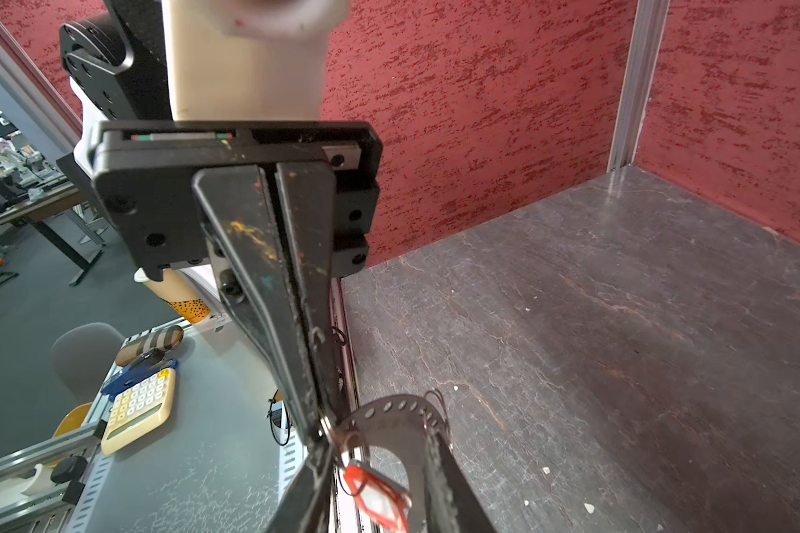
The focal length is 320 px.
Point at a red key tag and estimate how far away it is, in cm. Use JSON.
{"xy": [364, 483], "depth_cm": 10.7}
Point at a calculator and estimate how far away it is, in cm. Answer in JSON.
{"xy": [142, 406], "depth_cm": 60.6}
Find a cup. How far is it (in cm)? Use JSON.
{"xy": [189, 305], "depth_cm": 73.3}
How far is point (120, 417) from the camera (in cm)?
60.3
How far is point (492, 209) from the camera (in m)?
0.78
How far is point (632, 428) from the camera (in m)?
0.38
